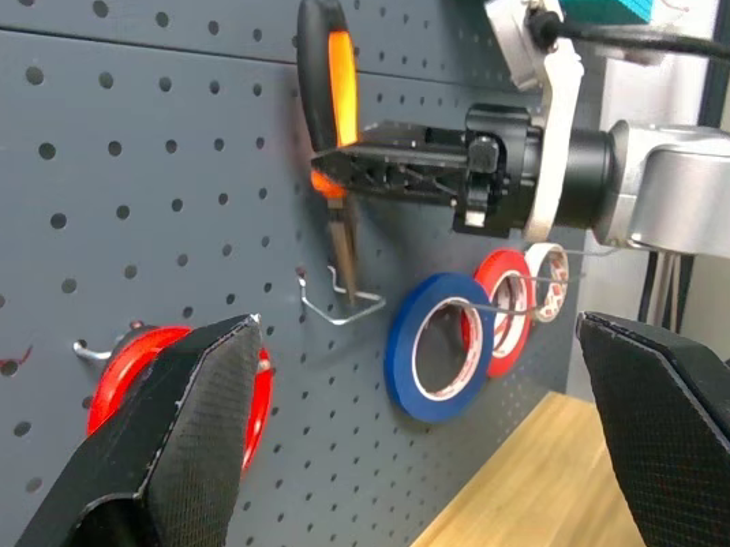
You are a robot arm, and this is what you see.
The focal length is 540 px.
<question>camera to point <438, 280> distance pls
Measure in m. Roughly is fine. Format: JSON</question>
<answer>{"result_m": 0.39}</answer>
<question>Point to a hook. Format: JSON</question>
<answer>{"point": [340, 303]}</answer>
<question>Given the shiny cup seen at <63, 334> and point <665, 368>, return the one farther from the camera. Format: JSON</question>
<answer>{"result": null}</answer>
